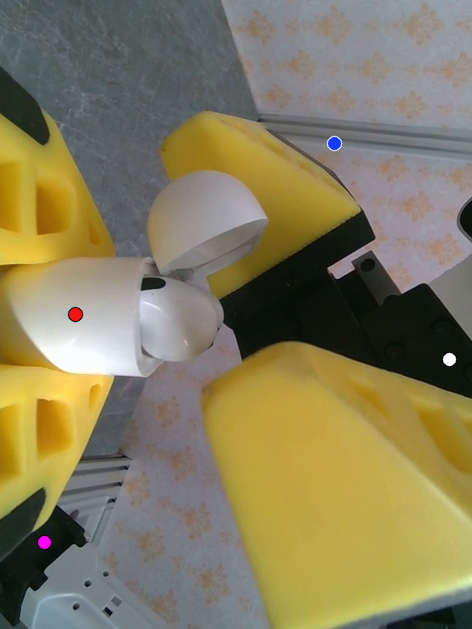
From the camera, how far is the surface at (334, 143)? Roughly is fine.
77 centimeters
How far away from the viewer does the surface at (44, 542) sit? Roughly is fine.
36 centimeters
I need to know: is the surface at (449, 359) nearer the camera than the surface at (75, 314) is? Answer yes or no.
no
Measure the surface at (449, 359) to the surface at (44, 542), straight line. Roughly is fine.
40 centimeters
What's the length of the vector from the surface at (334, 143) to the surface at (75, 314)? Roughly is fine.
82 centimeters
